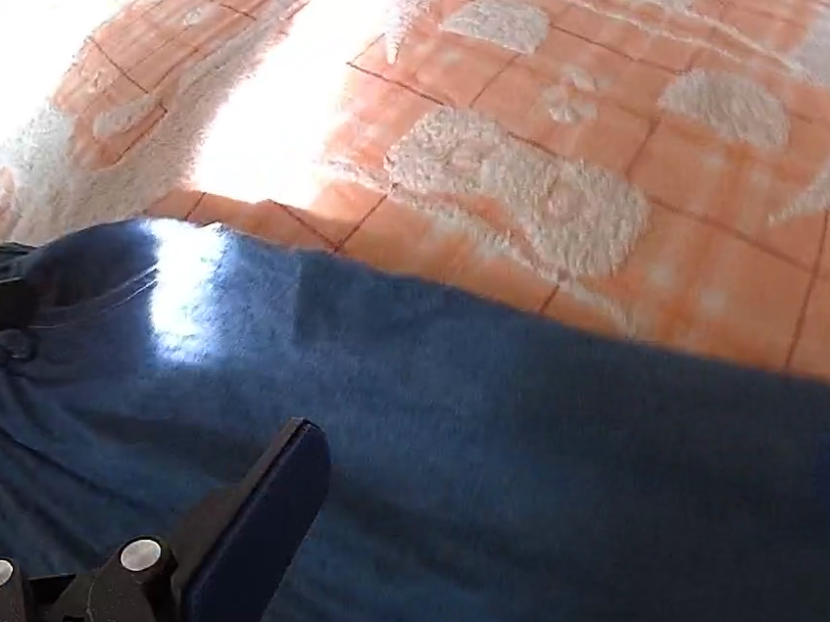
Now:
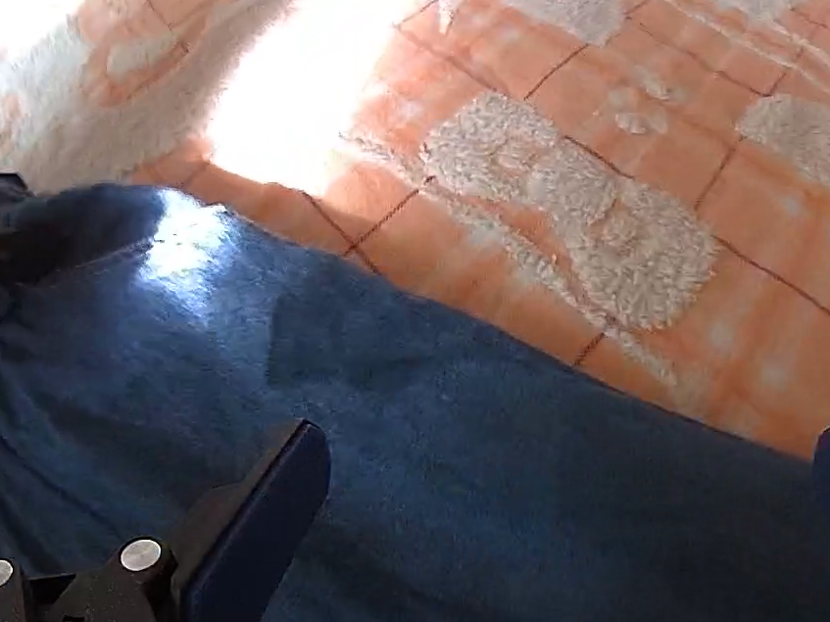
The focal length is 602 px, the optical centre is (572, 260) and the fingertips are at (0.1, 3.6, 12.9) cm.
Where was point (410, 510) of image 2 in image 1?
[411, 451]
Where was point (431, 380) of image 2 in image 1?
[415, 339]
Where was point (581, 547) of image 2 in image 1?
[562, 461]
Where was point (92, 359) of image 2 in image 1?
[118, 372]
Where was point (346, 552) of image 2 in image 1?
[361, 497]
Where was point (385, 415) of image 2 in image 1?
[380, 376]
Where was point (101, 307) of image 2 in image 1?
[119, 328]
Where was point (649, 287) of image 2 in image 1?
[593, 244]
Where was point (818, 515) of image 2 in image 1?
[767, 410]
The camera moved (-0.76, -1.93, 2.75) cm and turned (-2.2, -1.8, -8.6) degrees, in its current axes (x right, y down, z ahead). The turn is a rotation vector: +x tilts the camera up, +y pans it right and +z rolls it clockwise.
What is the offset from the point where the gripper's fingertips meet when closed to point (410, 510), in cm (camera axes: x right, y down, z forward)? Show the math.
In image 1: (411, 451)
Lens distortion: too large to triangulate
Estimated depth ≈ 12.3 cm
Right of the camera ≈ -3.6 cm
Down from the camera ≈ 5.6 cm
Offset = (right, down, depth) - fingertips = (-3.6, 5.6, 12.3) - (0.1, 3.6, 12.9) = (-3.7, 2.0, -0.6) cm
Between the fingers? maybe
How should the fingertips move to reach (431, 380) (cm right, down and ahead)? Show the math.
In image 1: (415, 339)
Lens distortion: small
With the camera's turn undone = (415, 339) rotated by (2.2, 1.8, 8.6) degrees = (427, 293)
Disparity in y = 293 - 380 = -87 px
Pixels from centre = 293 - 260 = 33 px
Depth = (focal length · move down - pixels from centre · move ahead) / disparity = (602 · (-1.93) - 33 · 2.75) / (-87) = (-1161.86 - 90.75) / (-87) = -1252.61 / (-87) = 14.4 cm
Right of the camera ≈ -3.5 cm
Down from the camera ≈ 3.0 cm
Offset = (right, down, depth) - fingertips = (-3.5, 3.0, 14.4) - (0.1, 3.6, 12.9) = (-3.6, -0.6, 1.5) cm
Between the fingers? no
